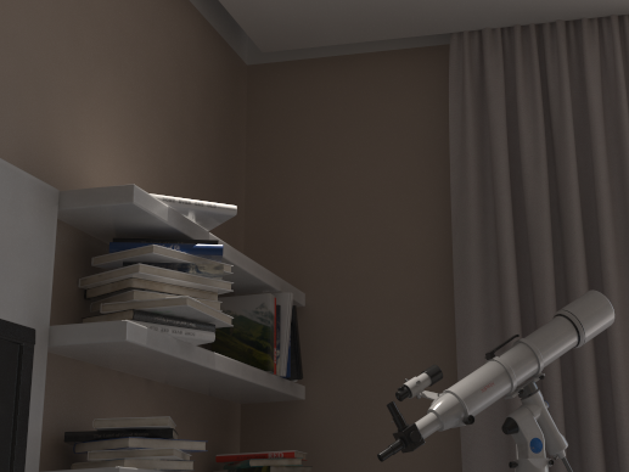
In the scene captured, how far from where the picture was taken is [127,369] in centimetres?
299

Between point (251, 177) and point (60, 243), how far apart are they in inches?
53.4

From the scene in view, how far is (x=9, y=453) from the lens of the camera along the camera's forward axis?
218 cm

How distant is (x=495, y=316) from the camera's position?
3.58 meters

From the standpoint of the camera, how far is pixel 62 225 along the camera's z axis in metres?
2.80

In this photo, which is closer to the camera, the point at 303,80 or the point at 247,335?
the point at 247,335

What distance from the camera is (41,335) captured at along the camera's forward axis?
2.59 metres

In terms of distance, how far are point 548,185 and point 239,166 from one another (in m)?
1.15

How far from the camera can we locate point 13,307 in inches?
98.0

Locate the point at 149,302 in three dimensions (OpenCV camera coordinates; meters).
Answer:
(-0.40, 0.16, 2.75)

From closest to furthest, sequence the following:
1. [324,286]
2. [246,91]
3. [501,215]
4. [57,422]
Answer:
[57,422]
[501,215]
[324,286]
[246,91]

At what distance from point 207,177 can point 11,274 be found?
130cm

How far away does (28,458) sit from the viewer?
250 cm

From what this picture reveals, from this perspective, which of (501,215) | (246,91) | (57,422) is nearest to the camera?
(57,422)

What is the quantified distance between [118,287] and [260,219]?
1276 mm

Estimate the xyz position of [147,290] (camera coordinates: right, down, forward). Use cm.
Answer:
(-40, 13, 278)

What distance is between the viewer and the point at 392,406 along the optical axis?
269cm

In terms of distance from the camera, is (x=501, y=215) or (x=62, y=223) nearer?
(x=62, y=223)

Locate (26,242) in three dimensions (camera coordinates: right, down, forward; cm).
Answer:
(-63, 1, 255)

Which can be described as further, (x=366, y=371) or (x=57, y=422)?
(x=366, y=371)

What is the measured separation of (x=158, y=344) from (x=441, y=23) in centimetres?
170

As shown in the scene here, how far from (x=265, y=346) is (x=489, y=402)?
915 millimetres

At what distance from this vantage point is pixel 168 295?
2.82 meters
